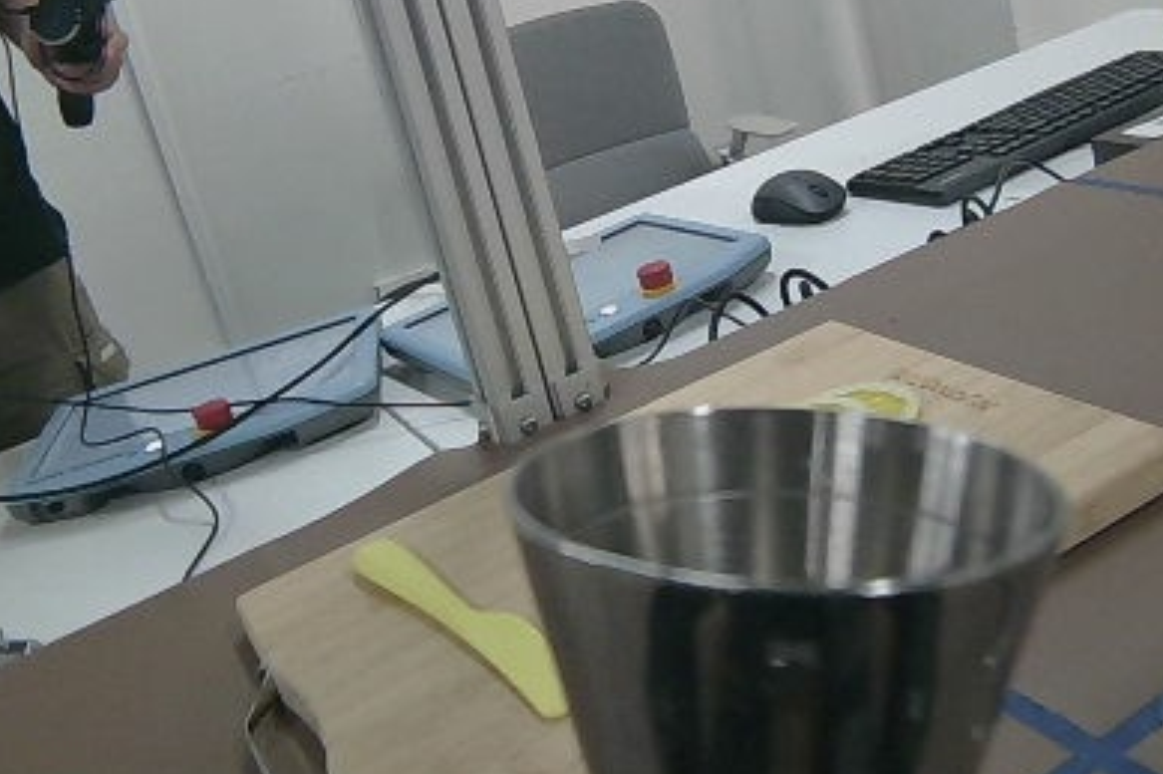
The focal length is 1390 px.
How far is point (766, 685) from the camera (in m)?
0.180
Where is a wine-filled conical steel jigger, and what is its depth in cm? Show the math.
Position in the image: (784, 596)
Edge pixels: (563, 670), (1009, 670)
Size in pixels = 1009 - 563 = 446 px
Physical size ≈ 6.2 cm
Distance from the camera = focal length * physical size / size in pixels = 1390 * 6.2 / 446 = 19.3 cm
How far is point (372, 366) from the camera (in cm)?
114.8
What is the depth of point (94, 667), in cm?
61.2
